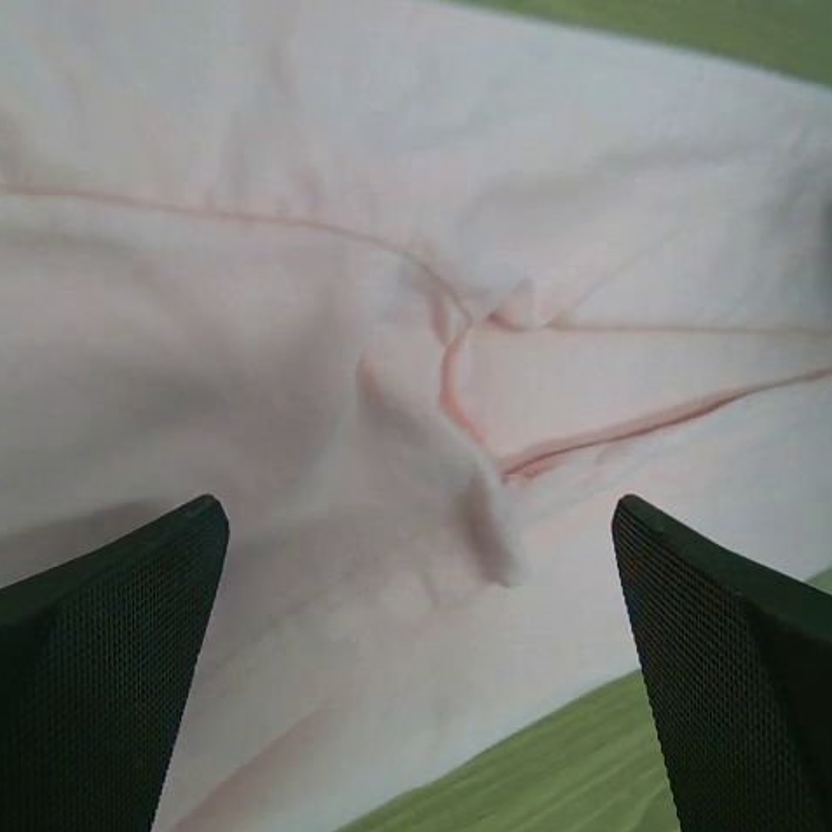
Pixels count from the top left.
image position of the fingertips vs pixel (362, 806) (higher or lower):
higher
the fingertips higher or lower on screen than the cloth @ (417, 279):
lower
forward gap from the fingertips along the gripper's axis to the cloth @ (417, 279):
8.8 cm
